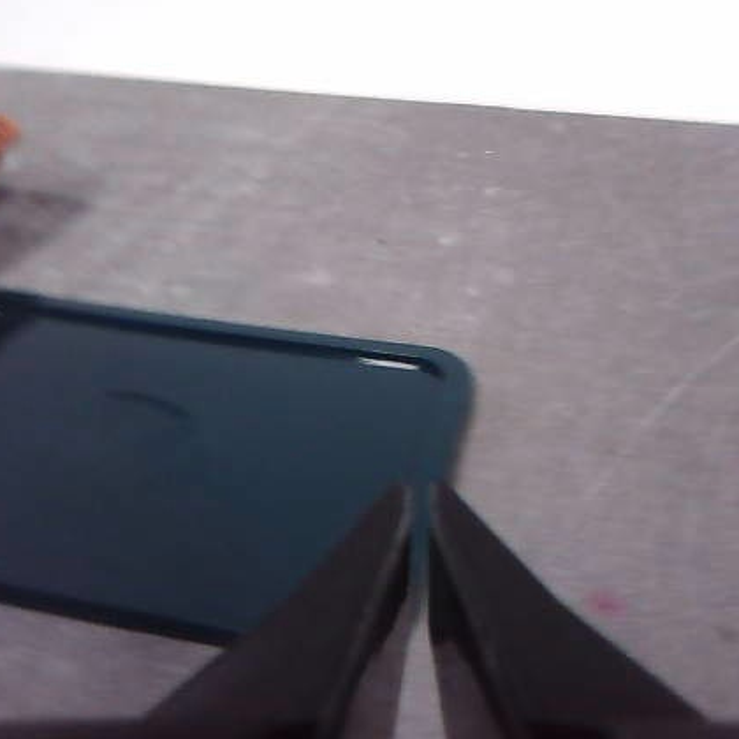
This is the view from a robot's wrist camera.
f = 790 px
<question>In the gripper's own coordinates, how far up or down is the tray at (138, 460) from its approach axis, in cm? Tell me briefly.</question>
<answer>The gripper should go 9 cm down.</answer>
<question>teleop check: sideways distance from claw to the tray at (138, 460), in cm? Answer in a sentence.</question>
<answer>To be in line with the tray at (138, 460), the fingertips should slide 11 cm left.</answer>
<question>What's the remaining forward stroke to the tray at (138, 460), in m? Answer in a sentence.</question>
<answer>The fingertips would draw level with the tray at (138, 460) after a forward move of 0.16 m.</answer>
